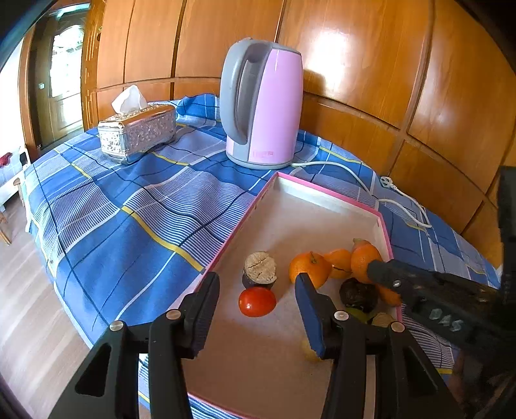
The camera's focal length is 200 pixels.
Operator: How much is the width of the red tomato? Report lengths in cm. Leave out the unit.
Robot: 3.1
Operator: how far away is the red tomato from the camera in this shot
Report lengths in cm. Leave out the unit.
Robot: 14.8
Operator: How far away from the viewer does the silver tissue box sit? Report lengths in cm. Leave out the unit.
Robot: 30.1
